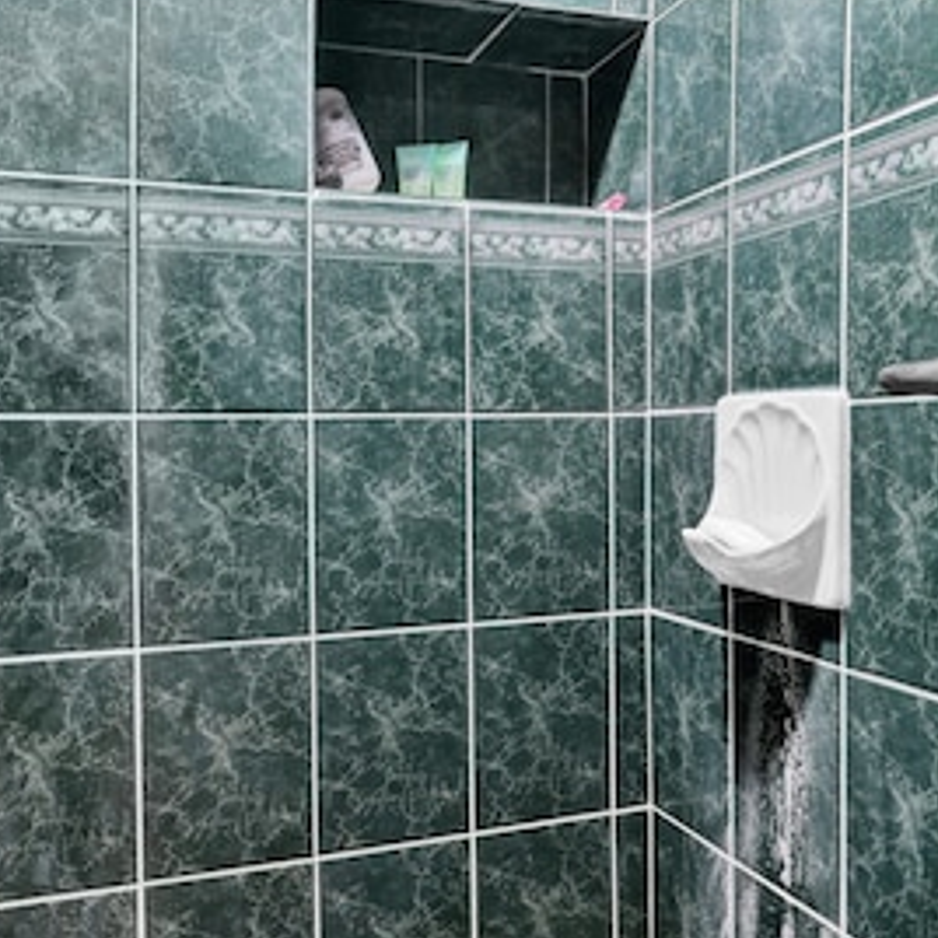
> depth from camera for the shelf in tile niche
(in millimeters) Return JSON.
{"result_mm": 1151}
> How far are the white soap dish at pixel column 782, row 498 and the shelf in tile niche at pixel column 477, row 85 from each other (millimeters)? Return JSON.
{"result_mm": 517}
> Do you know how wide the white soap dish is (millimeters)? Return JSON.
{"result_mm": 95}
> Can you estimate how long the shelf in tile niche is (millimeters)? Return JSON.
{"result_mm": 287}
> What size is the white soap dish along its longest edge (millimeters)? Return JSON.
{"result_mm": 142}
